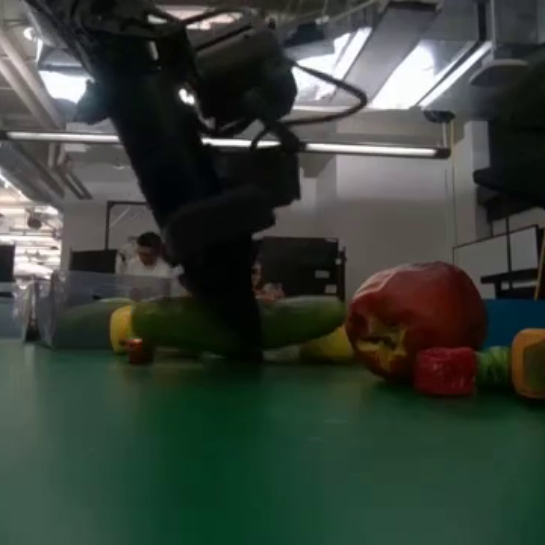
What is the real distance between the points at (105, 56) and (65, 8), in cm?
4.3
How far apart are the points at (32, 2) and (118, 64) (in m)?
0.100
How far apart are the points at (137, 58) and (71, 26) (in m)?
0.049
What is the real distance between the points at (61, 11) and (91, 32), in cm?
2.7
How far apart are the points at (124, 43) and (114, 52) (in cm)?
1.0
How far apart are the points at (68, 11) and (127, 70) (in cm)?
5.5
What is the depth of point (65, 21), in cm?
34.6
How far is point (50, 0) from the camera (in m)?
0.354
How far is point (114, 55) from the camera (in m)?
0.347
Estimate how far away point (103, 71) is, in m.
0.373
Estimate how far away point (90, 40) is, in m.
0.344
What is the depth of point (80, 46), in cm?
36.0
